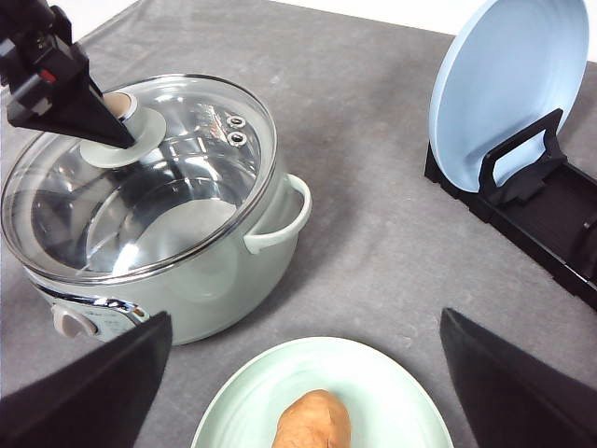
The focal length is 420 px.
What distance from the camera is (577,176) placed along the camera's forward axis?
449 mm

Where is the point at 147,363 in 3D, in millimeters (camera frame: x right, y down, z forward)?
(-40, 36, 107)

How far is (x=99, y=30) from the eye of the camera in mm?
824

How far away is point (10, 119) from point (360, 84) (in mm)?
455

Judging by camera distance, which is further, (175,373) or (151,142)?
(175,373)

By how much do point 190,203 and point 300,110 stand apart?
21.7cm

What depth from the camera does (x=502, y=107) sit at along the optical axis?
0.436m

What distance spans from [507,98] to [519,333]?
233 millimetres

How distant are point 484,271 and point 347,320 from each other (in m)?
0.144

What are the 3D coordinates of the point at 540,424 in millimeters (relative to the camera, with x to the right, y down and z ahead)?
(45, 39, 81)

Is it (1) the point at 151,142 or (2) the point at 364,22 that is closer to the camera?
(1) the point at 151,142

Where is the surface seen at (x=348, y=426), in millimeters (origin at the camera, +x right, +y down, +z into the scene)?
(32, 155, 324)

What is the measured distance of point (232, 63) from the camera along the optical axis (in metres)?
0.696

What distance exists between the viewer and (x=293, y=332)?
0.404 m

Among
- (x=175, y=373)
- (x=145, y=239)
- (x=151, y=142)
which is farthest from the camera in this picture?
(x=145, y=239)

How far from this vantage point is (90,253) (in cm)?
42.5

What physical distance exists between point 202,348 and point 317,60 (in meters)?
0.477

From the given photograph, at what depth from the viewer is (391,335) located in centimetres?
39.0

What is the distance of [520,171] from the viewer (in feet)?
1.483

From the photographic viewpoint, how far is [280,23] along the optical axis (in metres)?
0.753

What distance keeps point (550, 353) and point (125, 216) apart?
433 mm

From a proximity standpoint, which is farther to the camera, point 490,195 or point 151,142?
point 490,195

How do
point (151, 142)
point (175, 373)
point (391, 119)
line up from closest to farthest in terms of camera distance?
point (151, 142) < point (175, 373) < point (391, 119)
